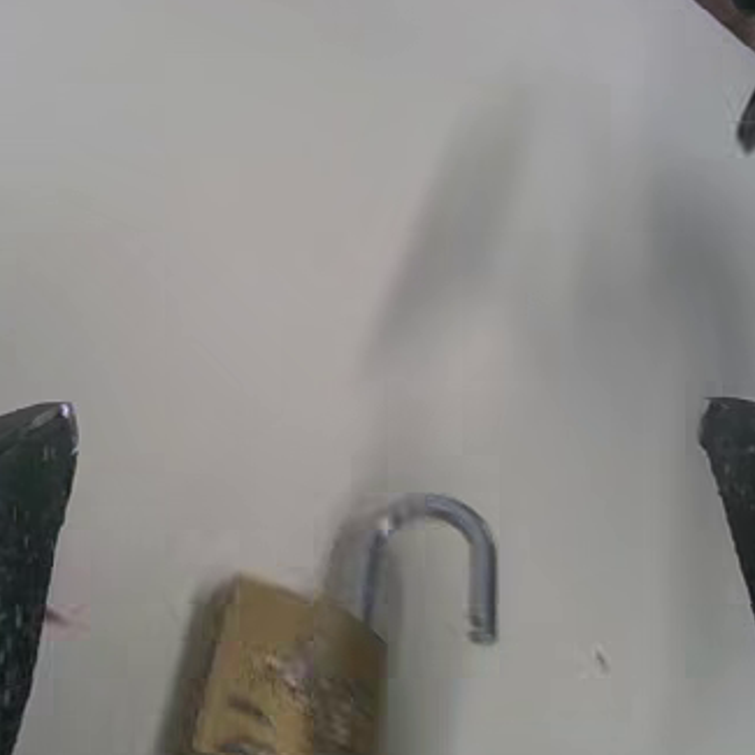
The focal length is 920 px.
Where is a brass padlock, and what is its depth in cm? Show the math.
Position in the image: (279, 721)
Edges: (211, 616), (380, 732)
Size in pixels = sqrt((380 - 211)**2 + (732 - 616)**2) = 205 px
True size ~ 2.5 cm
Depth = focal length * true size / size in pixels = 920 * 2.5 / 205 = 11.2 cm
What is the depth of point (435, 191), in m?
0.212
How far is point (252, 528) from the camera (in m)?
0.123
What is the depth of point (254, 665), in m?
0.104
